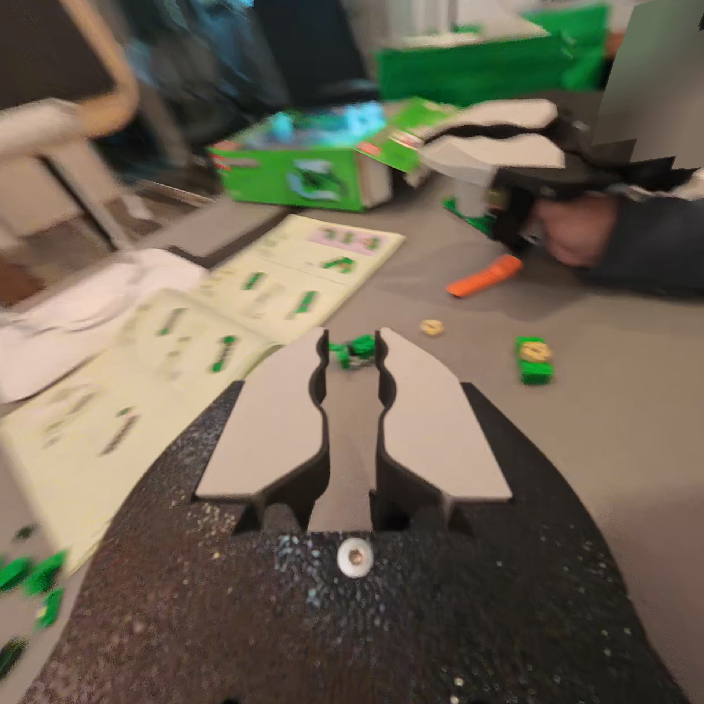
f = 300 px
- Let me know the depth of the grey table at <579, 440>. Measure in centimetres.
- 17.5 centimetres
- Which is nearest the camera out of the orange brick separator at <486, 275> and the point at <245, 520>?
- the point at <245, 520>
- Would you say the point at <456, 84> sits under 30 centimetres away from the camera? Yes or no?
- no
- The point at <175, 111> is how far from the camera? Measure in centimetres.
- 268.3 centimetres
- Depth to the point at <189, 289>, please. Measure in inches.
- 13.7 inches
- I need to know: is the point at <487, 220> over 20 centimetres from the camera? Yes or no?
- yes
